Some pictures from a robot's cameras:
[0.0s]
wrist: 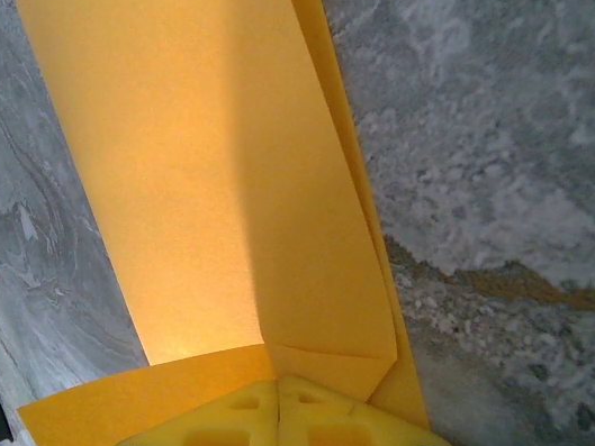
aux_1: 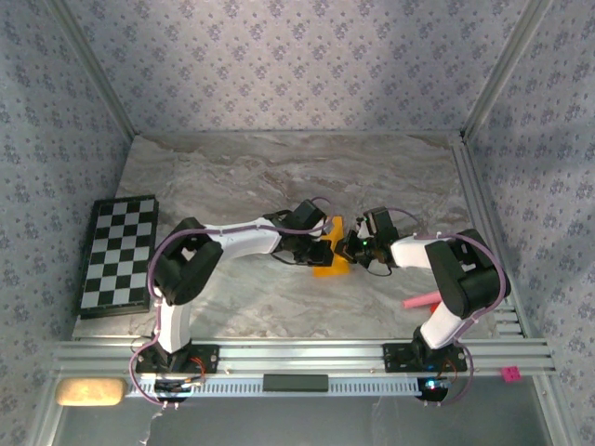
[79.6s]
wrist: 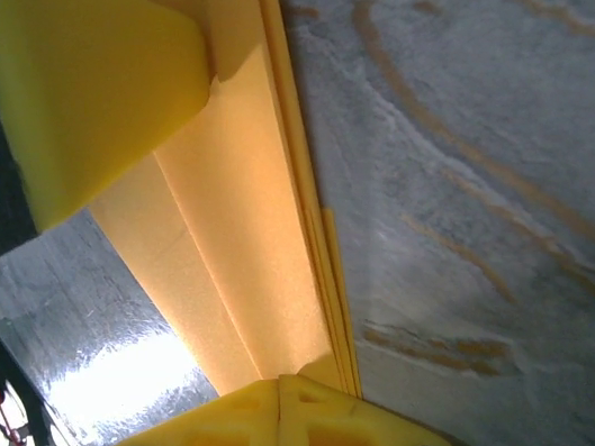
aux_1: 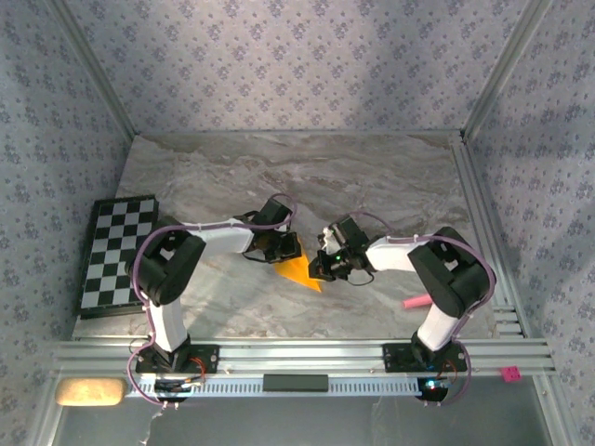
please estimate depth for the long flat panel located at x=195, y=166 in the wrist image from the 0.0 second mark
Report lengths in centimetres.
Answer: It's roughly 9 centimeters from the lens.
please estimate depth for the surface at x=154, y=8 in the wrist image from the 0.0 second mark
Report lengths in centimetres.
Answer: Looks like 9 centimeters.
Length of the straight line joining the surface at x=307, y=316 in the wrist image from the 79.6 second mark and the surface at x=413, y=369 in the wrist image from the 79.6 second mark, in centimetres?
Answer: That's roughly 2 centimeters.
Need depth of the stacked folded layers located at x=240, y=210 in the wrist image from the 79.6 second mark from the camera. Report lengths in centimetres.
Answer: Depth: 9 centimeters.
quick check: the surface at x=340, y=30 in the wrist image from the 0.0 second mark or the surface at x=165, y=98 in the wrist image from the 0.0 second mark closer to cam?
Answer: The surface at x=340, y=30 in the wrist image from the 0.0 second mark, it seems.
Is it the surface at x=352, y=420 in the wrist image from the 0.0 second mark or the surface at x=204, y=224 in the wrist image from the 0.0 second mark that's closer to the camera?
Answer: The surface at x=352, y=420 in the wrist image from the 0.0 second mark is nearer.
